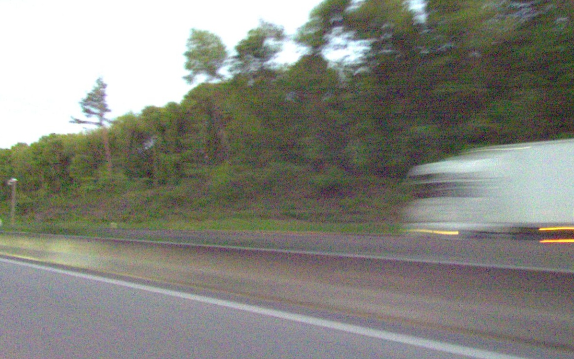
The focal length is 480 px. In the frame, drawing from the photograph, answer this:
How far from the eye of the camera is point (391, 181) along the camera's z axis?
3922cm

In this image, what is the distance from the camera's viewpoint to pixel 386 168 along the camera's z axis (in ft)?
133

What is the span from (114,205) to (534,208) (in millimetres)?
68885

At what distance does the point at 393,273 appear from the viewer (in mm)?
6455

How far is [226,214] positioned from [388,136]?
59.4ft

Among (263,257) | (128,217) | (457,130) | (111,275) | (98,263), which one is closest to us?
(263,257)

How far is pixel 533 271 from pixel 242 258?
5.15 meters

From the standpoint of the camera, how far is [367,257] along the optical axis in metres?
8.00

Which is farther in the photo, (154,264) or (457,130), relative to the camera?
(457,130)

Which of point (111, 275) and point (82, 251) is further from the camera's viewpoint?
point (82, 251)

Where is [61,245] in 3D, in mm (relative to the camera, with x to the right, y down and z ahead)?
(-6794, 1965, 15000)

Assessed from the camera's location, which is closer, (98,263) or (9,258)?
(98,263)

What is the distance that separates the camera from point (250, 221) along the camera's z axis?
44.8 metres

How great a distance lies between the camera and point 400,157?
37.3 m

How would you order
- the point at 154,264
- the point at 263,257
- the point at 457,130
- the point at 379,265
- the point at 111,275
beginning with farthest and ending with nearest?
1. the point at 457,130
2. the point at 111,275
3. the point at 154,264
4. the point at 263,257
5. the point at 379,265

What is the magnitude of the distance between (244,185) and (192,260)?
1626 inches

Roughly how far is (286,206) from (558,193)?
1187 inches

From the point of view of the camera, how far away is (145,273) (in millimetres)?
10982

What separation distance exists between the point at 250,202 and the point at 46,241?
3487 centimetres

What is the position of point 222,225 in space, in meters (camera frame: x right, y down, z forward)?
(-6.11, 4.29, 46.00)

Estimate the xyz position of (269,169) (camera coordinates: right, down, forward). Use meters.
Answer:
(-1.72, -0.96, 49.01)

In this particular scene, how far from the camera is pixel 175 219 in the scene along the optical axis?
55.2 meters

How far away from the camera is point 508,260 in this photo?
7.30 metres
